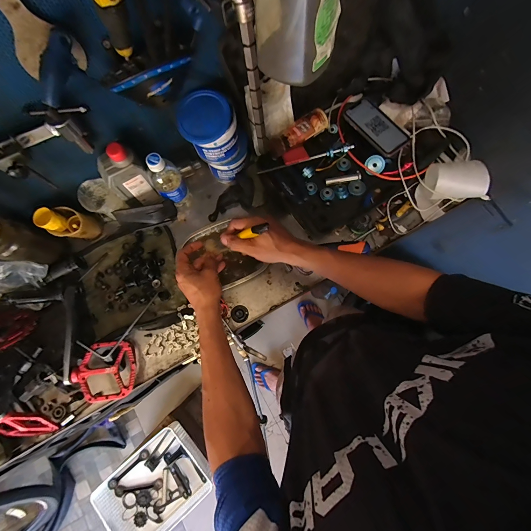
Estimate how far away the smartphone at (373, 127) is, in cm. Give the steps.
Edges: (352, 106), (400, 149)
True span parallel to the image plane ~ 14.4 cm
Apparent span = sqrt((400 - 352)**2 + (149 - 106)**2) = 64 px
Focal length ~ 270 px
Distance = focal length * true span / apparent span = 270 * 14.4 / 64 = 60.8 cm
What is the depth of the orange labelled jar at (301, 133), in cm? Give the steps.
Edges: (267, 151), (326, 116)
True span parallel to the image plane ~ 15.5 cm
Apparent span = sqrt((326 - 267)**2 + (151 - 116)**2) = 69 px
Distance = focal length * true span / apparent span = 270 * 15.5 / 69 = 60.7 cm
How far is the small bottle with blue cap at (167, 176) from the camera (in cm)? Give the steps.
Edges: (153, 152), (180, 205)
True span parallel to the image plane ~ 13.0 cm
Apparent span = sqrt((180 - 153)**2 + (205 - 152)**2) = 59 px
Distance = focal length * true span / apparent span = 270 * 13.0 / 59 = 59.5 cm
